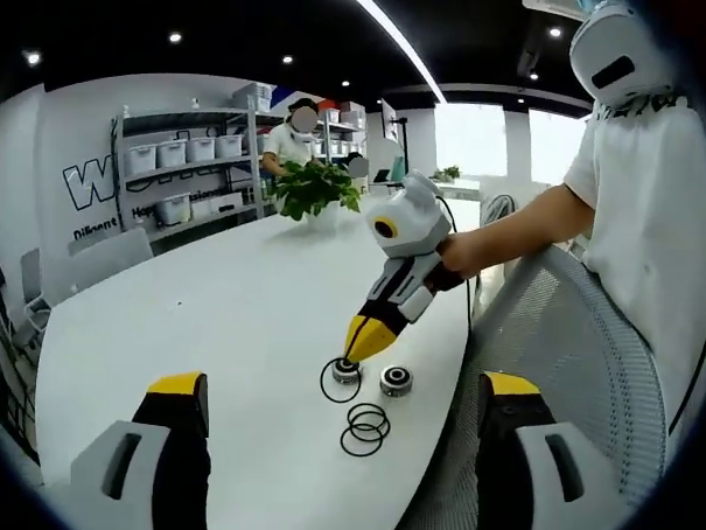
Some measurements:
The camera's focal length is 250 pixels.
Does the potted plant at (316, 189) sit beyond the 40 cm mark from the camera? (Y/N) Y
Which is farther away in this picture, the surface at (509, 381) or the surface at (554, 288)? The surface at (554, 288)
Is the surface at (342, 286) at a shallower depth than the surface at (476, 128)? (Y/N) Y
